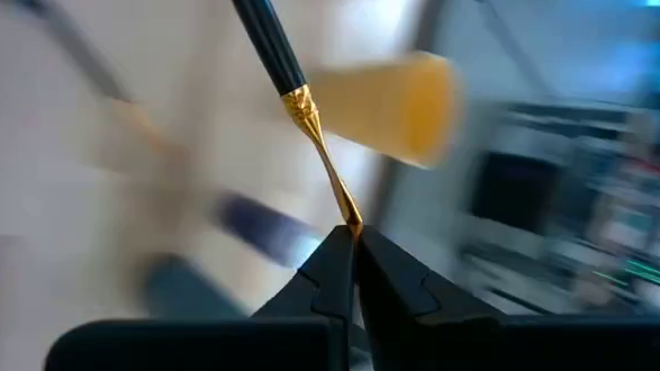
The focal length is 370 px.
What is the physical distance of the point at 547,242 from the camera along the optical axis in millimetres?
2573

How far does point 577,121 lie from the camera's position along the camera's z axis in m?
2.485

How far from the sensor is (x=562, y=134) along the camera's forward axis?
258.2 centimetres

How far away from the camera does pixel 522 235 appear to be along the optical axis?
2650mm

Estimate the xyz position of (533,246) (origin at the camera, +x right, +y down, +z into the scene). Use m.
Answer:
(1.457, 0.438, 2.618)

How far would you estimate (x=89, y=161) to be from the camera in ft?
0.717

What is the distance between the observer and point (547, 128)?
265.0cm

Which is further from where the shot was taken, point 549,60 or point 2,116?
point 549,60

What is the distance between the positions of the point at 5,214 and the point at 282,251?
0.154m

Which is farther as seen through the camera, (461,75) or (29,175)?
(461,75)

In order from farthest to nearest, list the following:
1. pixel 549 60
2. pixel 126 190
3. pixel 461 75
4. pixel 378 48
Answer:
pixel 549 60 → pixel 461 75 → pixel 378 48 → pixel 126 190

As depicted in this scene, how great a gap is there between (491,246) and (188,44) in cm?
295.2

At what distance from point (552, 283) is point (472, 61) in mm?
1643

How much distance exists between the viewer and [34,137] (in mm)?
196

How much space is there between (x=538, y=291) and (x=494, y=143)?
120.1 cm

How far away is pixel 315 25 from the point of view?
313 millimetres

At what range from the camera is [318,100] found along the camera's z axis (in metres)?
0.306

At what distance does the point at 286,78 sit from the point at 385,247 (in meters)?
0.050

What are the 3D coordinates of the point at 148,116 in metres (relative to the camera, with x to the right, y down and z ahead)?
(-0.118, -0.045, 0.236)

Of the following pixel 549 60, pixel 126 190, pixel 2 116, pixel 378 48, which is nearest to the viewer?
pixel 2 116

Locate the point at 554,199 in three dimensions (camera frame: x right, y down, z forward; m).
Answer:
(1.458, 0.091, 2.367)

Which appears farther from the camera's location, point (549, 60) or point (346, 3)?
point (549, 60)

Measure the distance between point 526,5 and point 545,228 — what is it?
1590 millimetres
